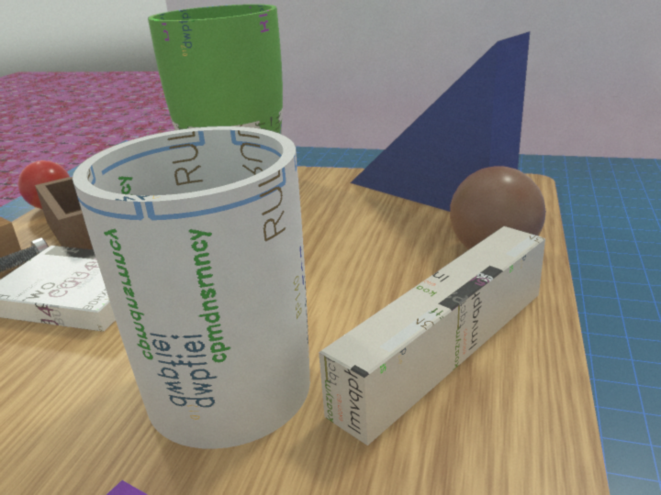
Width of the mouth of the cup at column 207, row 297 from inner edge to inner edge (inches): 2.9 inches
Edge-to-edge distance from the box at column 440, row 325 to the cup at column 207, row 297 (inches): 0.4 inches
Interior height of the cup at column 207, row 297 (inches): 4.3 inches
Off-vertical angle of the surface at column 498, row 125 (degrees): 0°
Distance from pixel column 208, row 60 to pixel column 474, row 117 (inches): 7.5 inches
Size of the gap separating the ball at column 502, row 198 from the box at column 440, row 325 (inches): 0.3 inches
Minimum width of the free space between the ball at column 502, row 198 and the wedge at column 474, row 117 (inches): 0.7 inches
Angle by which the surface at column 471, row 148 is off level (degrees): 90°
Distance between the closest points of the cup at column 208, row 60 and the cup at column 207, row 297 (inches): 7.1 inches
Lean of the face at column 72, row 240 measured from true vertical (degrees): 0°
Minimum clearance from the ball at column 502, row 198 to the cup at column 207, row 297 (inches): 4.8 inches
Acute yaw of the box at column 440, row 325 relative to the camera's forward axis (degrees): 46°
